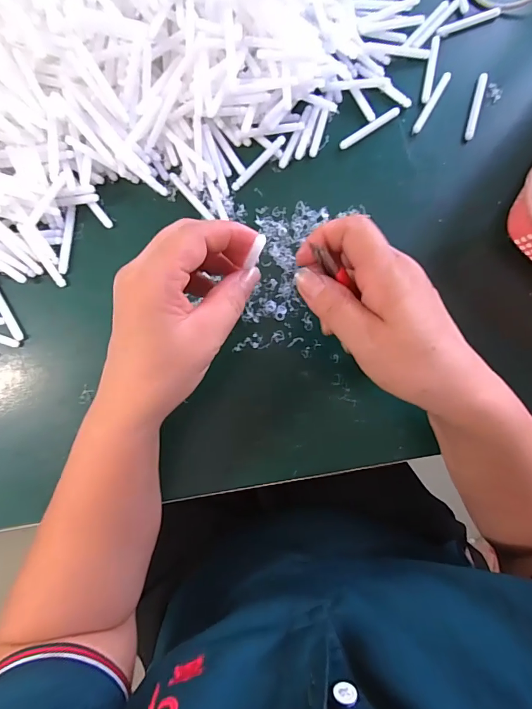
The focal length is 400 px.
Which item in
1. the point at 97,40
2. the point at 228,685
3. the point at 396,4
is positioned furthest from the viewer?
the point at 396,4

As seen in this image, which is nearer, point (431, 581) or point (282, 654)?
point (282, 654)

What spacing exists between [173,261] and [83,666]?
0.819 feet

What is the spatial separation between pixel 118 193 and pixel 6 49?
116 mm

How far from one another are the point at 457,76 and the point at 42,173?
1.173 feet

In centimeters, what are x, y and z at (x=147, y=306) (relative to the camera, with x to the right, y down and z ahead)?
(-6.3, -2.6, 21.2)

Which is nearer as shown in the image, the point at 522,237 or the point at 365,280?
the point at 365,280

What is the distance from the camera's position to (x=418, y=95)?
0.344 metres

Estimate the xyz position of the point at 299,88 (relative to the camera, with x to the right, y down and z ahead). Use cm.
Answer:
(2.7, -21.6, 32.3)

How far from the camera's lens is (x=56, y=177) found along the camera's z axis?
314mm

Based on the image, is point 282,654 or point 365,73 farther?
point 365,73

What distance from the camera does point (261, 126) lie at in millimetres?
327

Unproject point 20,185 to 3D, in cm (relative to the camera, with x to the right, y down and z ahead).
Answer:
(-19.1, -13.1, 31.0)

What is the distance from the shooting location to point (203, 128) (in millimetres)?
331

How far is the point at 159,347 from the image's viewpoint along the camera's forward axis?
0.219 metres

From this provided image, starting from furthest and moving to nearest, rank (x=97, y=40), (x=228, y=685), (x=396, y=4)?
(x=396, y=4), (x=97, y=40), (x=228, y=685)

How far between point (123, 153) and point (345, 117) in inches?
7.45

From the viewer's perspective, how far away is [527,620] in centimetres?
21.4

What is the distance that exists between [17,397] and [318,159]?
0.321 meters

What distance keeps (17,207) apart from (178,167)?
130mm

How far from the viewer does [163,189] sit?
1.105 ft

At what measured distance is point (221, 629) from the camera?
0.819 feet

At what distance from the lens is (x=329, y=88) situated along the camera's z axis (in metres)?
0.340
